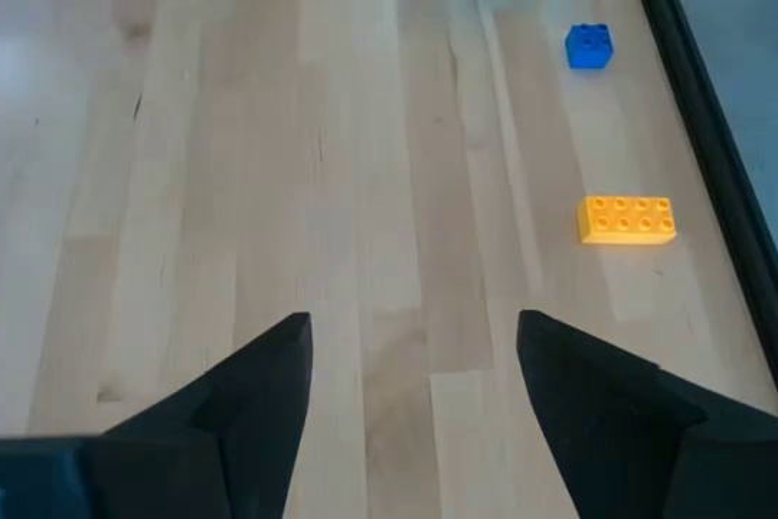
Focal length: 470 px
If the image were displayed upside down on a monitor, which of the yellow block at 627,221 or the blue block at 587,45 would a viewer see further up the screen?
A) the yellow block B) the blue block
A
Suppose the left side of the image were blacked out. Would the yellow block at 627,221 be hidden?
A) no B) yes
A
If a tool sits on the left side of the yellow block at 627,221 in the camera's view and pushes it sideways, will the yellow block at 627,221 move away from the gripper?
A) yes B) no
A
